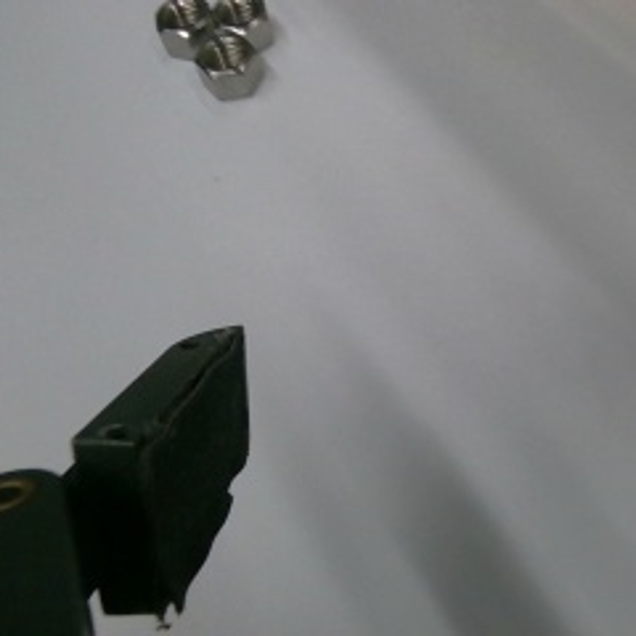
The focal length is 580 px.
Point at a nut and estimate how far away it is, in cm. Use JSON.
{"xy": [229, 59], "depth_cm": 21.3}
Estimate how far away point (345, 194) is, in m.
0.196
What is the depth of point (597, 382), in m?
0.164
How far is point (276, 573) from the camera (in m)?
0.149
